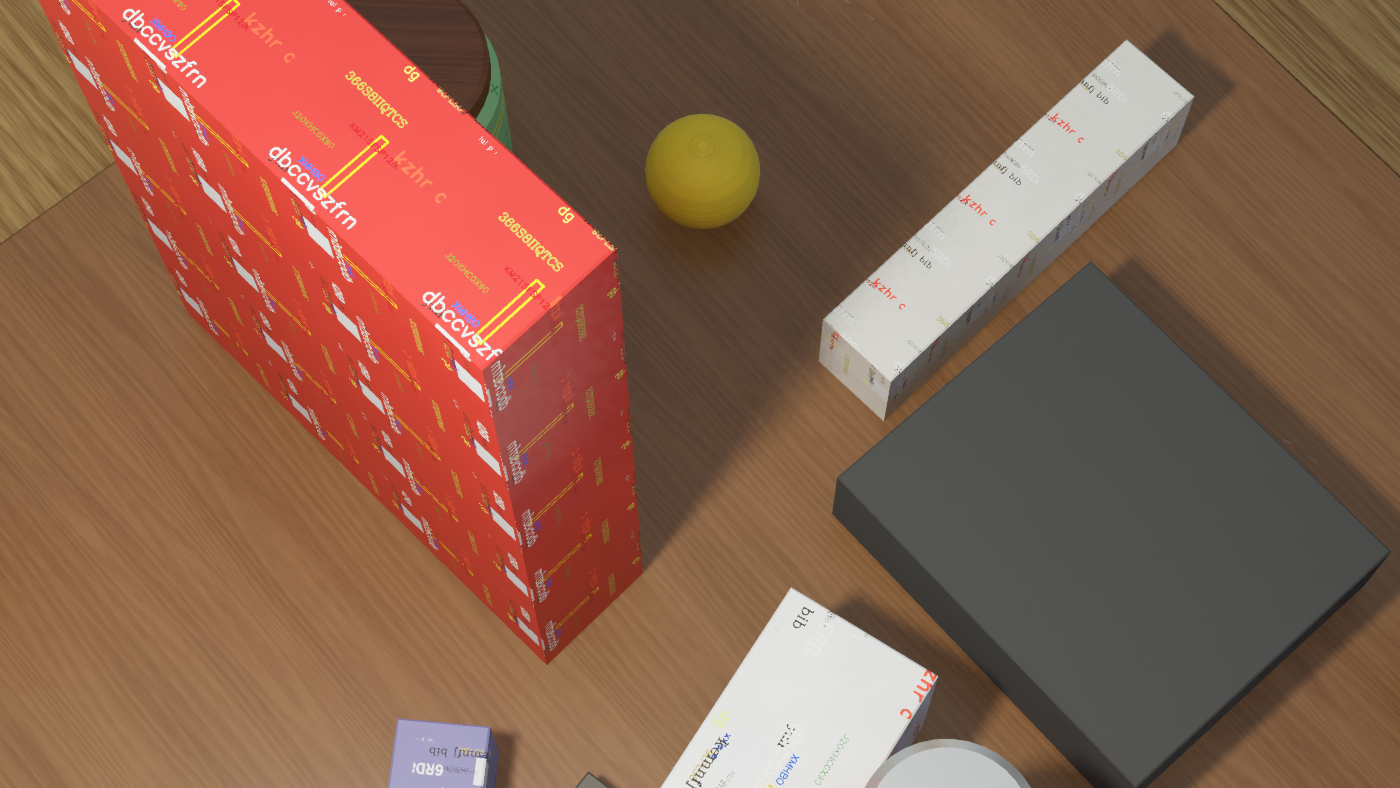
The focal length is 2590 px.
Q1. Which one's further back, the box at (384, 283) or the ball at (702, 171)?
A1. the ball

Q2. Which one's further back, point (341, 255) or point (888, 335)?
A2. point (888, 335)

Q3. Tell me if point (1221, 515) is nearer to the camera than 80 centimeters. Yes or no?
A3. no

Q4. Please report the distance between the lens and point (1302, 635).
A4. ~100.8 centimeters

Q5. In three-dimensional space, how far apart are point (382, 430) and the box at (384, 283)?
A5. ~18.8 centimeters

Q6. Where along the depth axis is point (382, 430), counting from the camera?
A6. ~94.3 centimeters

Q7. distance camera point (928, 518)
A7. ~101.7 centimeters

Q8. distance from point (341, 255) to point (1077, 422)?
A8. ~36.4 centimeters

